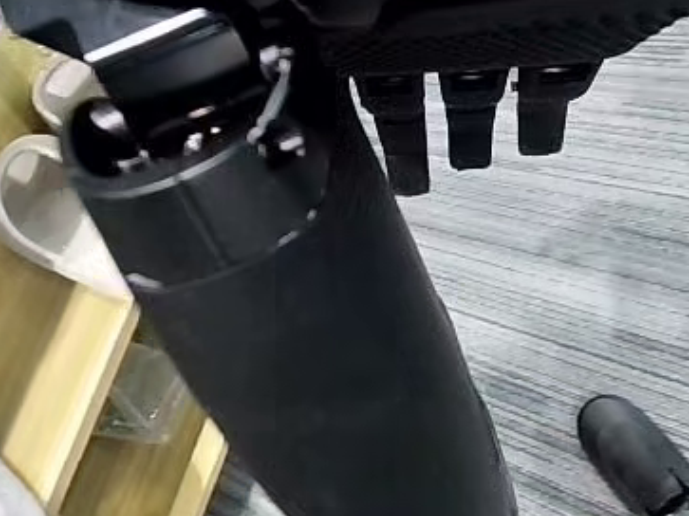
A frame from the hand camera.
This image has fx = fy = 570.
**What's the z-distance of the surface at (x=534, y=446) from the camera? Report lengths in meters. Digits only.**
0.591

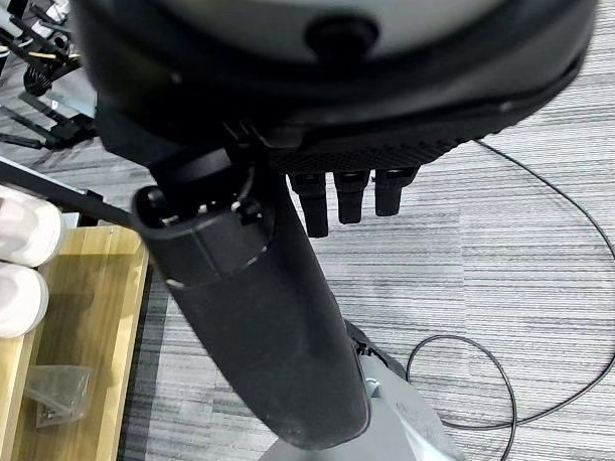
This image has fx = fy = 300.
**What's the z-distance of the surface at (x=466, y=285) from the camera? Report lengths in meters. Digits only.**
0.509

